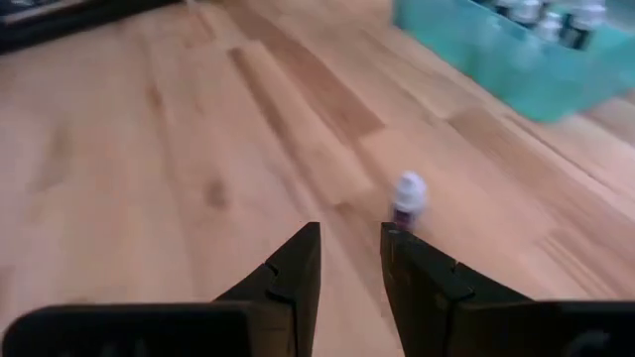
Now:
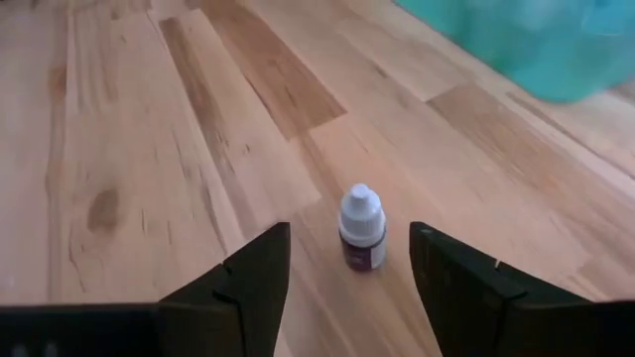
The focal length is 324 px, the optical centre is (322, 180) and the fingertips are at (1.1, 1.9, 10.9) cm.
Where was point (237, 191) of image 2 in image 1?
[311, 182]
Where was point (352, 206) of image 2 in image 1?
[407, 186]
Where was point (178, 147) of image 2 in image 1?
[260, 151]
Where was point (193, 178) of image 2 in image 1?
[276, 172]
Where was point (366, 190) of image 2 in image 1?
[413, 175]
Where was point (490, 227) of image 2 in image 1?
[492, 210]
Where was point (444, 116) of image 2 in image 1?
[459, 131]
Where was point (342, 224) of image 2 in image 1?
[398, 199]
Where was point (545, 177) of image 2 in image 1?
[531, 175]
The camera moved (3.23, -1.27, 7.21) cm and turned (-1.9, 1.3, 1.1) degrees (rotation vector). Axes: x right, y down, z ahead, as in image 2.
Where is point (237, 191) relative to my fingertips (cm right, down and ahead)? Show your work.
In image 1: (311, 182)
Lens distortion: small
Corrected for the turn = (311, 182) rotated by (1.9, -1.3, -1.1) degrees = (304, 172)
Parallax in x = 304 − 237 = 67 px
Pixels from centre = 304 − 322 = -18 px
Depth = (focal length × move right − pixels from centre × move ahead) ÷ parallax = (324 × 3.23 − (-18) × 7.21) ÷ 67 = (1046.52 − (-129.78)) ÷ 67 = 1176.3 ÷ 67 = 17.6 cm
Right of the camera = (x − centre x) × depth ÷ focal length = (237 − 322) × 17.6 ÷ 324 = -4.6 cm
Down from the camera = (y − centre y) × depth ÷ focal length = (191 − 180) × 17.6 ÷ 324 = 0.6 cm
From the fingertips = (right, down, depth) − fingertips = (-4.6, 0.6, 17.6) − (1.1, 1.9, 10.9) = (-5.7, -1.3, 6.7) cm
Between the fingers? no
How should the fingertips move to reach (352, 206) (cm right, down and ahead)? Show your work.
In image 1: (407, 186)
Lens distortion: small
Corrected for the turn = (407, 186) rotated by (1.9, -1.3, -1.1) degrees = (399, 174)
Parallax in x = 399 − 352 = 47 px
Pixels from centre = 399 − 322 = 77 px
Depth = (focal length × move right − pixels from centre × move ahead) ÷ parallax = (324 × 3.23 − 77 × 7.21) ÷ 47 = (1046.52 − 555.17) ÷ 47 = 491.35 ÷ 47 = 10.5 cm
Right of the camera = (x − centre x) × depth ÷ focal length = (352 − 322) × 10.5 ÷ 324 = 1.0 cm
Down from the camera = (y − centre y) × depth ÷ focal length = (206 − 180) × 10.5 ÷ 324 = 0.8 cm
From the fingertips = (right, down, depth) − fingertips = (1.0, 0.8, 10.5) − (1.1, 1.9, 10.9) = (-0.1, -1.1, -0.4) cm
Between the fingers? maybe
